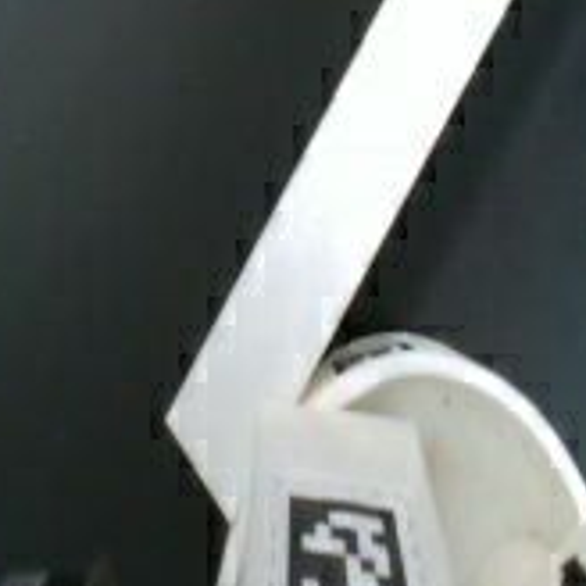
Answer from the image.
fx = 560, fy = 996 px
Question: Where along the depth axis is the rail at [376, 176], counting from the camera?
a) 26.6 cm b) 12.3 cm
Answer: b

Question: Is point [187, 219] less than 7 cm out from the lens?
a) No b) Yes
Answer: a

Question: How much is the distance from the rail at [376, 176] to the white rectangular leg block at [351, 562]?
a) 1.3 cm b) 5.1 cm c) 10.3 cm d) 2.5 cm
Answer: b

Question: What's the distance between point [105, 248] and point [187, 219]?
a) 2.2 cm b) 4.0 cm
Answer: a

